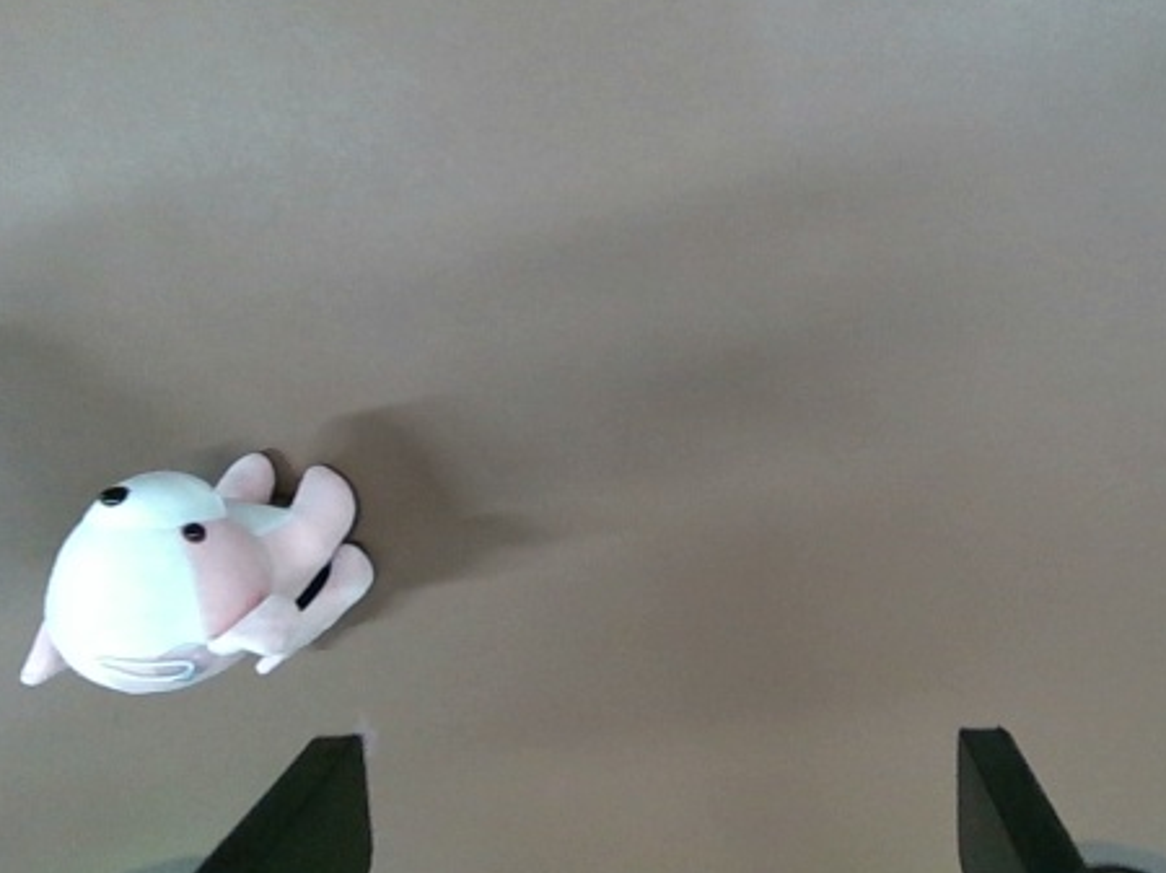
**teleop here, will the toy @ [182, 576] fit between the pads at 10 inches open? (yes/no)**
Yes

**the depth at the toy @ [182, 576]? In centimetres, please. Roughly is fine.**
51 centimetres

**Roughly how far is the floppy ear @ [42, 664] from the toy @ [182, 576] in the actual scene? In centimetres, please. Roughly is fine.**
13 centimetres

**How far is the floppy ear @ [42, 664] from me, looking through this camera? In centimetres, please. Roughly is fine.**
56 centimetres

